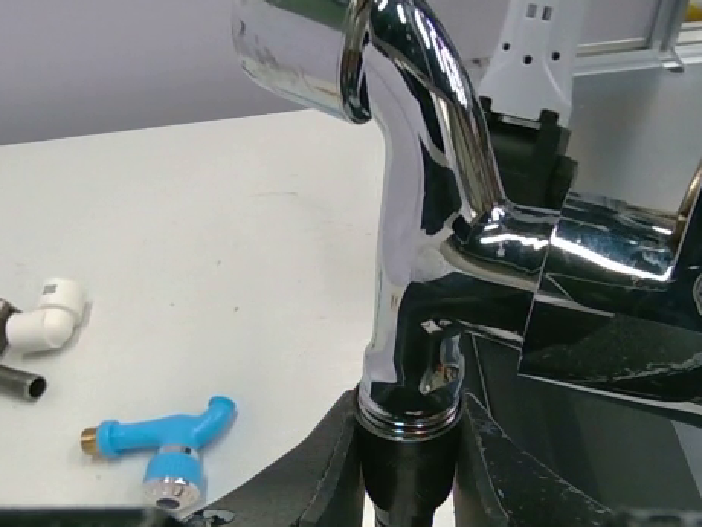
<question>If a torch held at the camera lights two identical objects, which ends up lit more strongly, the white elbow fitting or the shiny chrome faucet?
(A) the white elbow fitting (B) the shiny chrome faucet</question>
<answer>(B)</answer>
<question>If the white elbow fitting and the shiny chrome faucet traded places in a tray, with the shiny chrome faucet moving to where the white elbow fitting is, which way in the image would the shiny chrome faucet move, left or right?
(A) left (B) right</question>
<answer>(A)</answer>
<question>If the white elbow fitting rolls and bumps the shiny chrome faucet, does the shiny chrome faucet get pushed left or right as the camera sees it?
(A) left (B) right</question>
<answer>(B)</answer>
